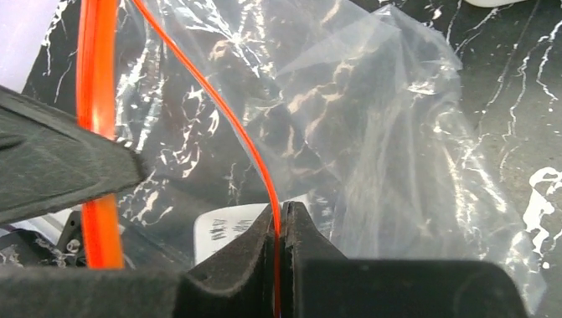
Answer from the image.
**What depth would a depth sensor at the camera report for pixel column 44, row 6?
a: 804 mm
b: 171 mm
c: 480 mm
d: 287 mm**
c

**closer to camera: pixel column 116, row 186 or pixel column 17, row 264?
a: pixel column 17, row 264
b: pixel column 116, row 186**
b

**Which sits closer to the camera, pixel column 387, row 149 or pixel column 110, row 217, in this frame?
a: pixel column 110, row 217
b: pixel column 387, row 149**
a

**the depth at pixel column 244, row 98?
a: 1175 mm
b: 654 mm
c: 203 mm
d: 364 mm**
d

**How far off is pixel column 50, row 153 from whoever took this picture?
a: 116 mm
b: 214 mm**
a

